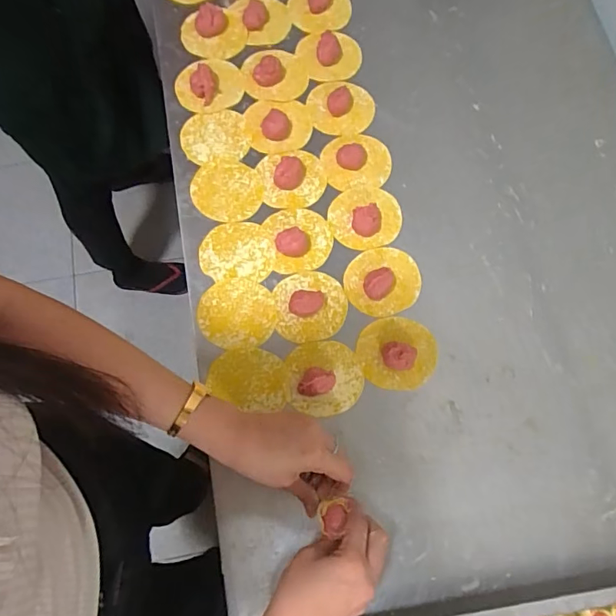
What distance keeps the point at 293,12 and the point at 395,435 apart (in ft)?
1.863

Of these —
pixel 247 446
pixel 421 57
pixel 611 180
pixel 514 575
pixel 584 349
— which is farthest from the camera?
pixel 421 57

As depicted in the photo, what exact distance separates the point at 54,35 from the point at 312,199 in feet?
1.824

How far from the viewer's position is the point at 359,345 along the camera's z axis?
51.7 centimetres

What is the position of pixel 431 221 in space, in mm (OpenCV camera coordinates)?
(149, -105, 572)

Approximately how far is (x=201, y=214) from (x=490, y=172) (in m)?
0.358

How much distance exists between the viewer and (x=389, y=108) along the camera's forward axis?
613 mm

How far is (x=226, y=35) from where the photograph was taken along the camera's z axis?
2.064 feet

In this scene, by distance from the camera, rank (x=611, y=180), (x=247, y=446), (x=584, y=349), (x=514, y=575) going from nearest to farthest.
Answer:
(x=247, y=446) → (x=514, y=575) → (x=584, y=349) → (x=611, y=180)

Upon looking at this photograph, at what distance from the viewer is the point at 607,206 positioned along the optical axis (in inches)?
22.52

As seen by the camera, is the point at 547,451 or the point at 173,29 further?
the point at 173,29

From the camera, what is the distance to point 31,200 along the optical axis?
163.0cm

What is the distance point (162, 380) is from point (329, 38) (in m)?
0.495

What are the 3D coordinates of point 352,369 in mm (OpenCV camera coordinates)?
(49, 66, 510)

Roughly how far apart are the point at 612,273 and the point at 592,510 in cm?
26.3

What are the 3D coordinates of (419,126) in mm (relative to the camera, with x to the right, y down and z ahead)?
(143, -232, 603)

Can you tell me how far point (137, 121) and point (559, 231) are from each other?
0.797m

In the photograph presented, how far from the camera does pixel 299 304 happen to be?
512mm

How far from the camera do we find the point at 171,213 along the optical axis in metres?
1.411

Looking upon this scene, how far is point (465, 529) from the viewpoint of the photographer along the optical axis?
47.0 centimetres

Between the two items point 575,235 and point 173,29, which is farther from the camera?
point 173,29

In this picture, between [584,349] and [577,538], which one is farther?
[584,349]

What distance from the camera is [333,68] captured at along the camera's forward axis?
0.618 meters
